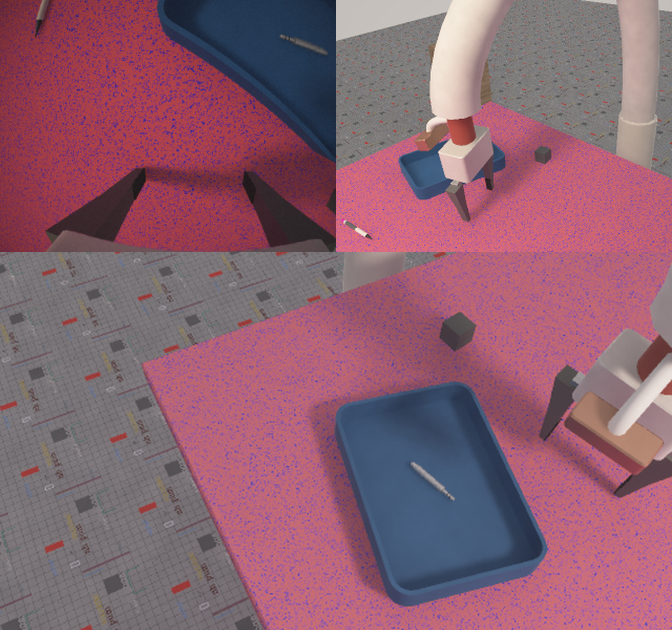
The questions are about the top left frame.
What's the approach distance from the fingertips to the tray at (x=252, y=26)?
0.7 centimetres

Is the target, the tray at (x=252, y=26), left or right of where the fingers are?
right

